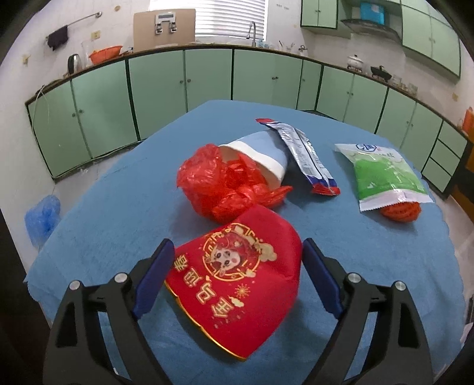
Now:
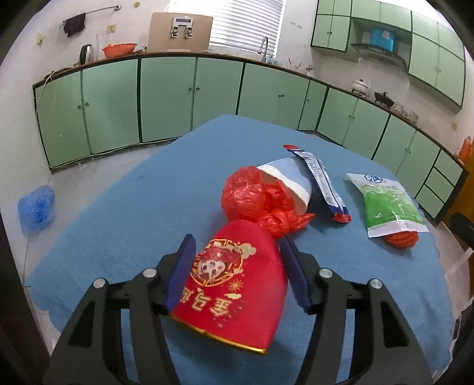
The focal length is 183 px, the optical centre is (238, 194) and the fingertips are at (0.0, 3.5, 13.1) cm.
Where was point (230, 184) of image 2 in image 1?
[184, 165]
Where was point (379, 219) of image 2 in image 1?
[372, 189]
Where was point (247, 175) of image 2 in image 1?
[204, 153]
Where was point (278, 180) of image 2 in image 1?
[242, 154]
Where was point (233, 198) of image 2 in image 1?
[187, 178]
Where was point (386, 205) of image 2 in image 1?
[380, 173]
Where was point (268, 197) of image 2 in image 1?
[232, 174]
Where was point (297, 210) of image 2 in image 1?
[269, 185]
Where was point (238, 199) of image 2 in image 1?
[191, 178]
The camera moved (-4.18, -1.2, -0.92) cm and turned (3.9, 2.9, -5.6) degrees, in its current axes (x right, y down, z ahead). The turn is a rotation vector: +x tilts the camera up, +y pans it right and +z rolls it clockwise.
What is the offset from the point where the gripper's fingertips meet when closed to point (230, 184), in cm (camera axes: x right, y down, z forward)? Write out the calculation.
In image 1: (184, 165)
Lens distortion: small
Corrected for the turn = (184, 165) rotated by (-3.9, -2.9, 5.6) degrees = (177, 172)
Shift in x = 177 - 230 = -53 px
Pixels from centre = 177 - 238 = -61 px
Depth = (focal length * move right - pixels from centre * move ahead) / shift = (183 * (-4.18) - (-61) * (-0.92)) / (-53) = (-764.94 - 56.12) / (-53) = -821.06 / (-53) = 15.5 cm
Right of the camera = (x - centre x) * depth / focal length = (230 - 238) * 15.5 / 183 = -0.7 cm
Down from the camera = (y - centre y) * depth / focal length = (184 - 194) * 15.5 / 183 = -0.8 cm
Offset = (right, down, depth) - fingertips = (-0.7, -0.8, 15.5) - (0.0, 3.5, 13.1) = (-0.7, -4.3, 2.4) cm
Would the fingertips close on that exact spot? no
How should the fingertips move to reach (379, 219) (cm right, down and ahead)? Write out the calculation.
In image 1: (372, 189)
Lens distortion: too large to triangulate
Depth by eye ~ 19.7 cm
Right of the camera ~ 19.7 cm
Down from the camera ~ 3.4 cm
Offset = (right, down, depth) - fingertips = (19.7, 3.4, 19.7) - (0.0, 3.5, 13.1) = (19.7, -0.1, 6.6) cm
Would the fingertips close on that exact spot? no
